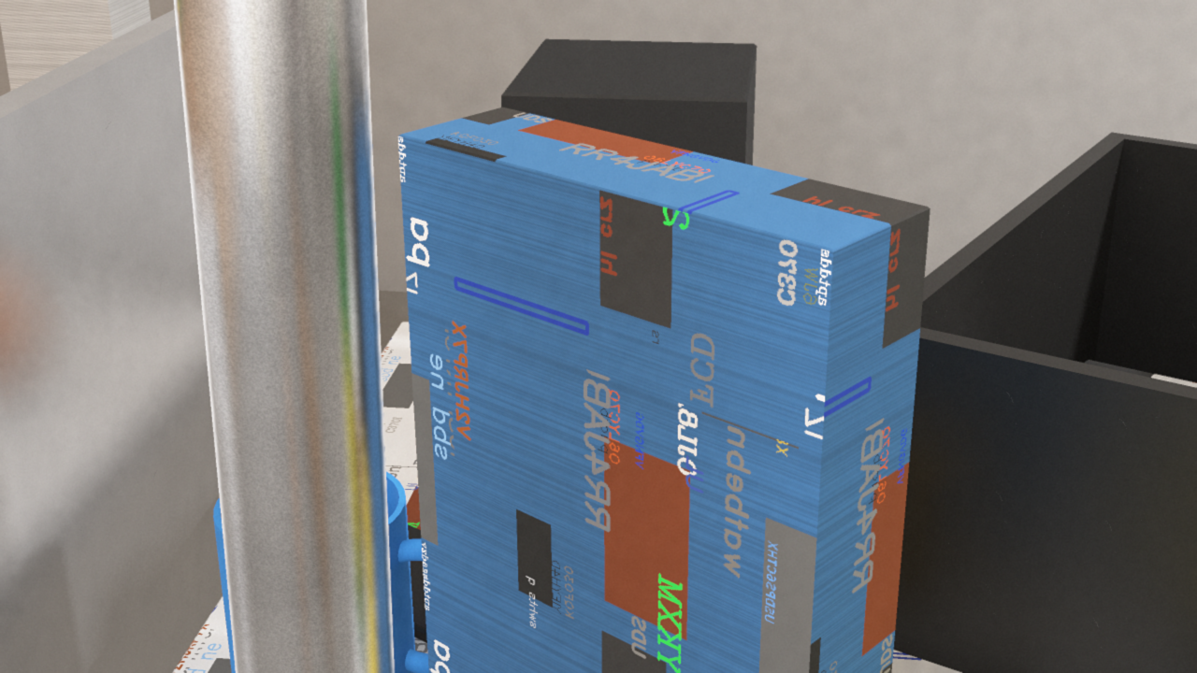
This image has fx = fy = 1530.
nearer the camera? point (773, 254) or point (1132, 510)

point (773, 254)

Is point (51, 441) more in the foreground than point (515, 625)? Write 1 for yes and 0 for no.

0

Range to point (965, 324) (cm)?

80.6

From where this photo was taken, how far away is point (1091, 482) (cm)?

67.8

